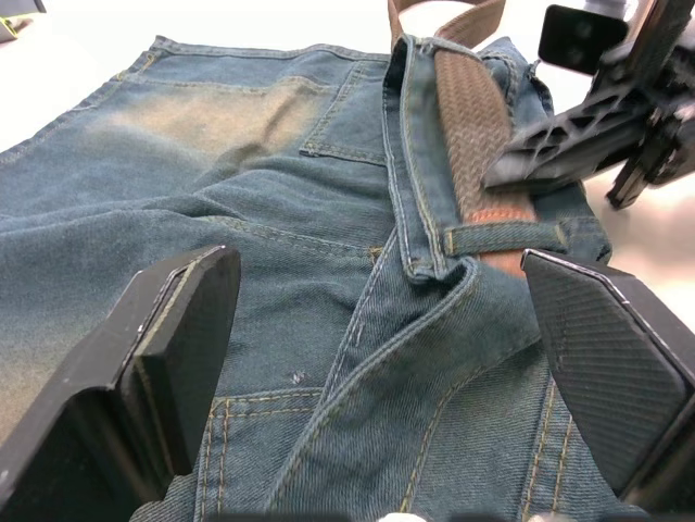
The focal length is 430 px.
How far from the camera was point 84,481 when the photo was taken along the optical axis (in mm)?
54

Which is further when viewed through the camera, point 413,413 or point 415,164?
point 415,164

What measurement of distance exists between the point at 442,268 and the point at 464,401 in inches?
2.07

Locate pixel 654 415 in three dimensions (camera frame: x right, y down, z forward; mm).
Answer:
(45, 23, 62)

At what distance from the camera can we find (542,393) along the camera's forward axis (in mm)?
166

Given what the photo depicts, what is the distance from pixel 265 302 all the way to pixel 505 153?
130mm

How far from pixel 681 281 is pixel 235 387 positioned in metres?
0.22

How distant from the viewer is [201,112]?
1.087ft

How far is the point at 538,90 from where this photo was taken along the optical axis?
263 millimetres

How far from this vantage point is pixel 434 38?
25.7cm

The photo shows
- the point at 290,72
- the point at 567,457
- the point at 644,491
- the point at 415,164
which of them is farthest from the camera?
the point at 290,72

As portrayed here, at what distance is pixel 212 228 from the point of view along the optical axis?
0.747 feet

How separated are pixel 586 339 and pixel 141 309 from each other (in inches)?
3.01

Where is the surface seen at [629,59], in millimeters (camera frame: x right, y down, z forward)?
(122, -86, 182)

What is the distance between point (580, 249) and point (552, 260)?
104 mm

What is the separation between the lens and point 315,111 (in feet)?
1.04

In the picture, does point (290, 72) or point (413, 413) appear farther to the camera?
point (290, 72)

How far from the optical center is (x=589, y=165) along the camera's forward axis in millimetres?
192

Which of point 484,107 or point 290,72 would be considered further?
point 290,72

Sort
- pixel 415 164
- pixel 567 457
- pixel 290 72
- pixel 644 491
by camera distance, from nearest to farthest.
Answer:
pixel 644 491 → pixel 567 457 → pixel 415 164 → pixel 290 72

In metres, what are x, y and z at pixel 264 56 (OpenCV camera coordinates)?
(-0.074, -0.182, 0.383)

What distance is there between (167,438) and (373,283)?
4.91 inches

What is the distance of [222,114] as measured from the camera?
0.33 m
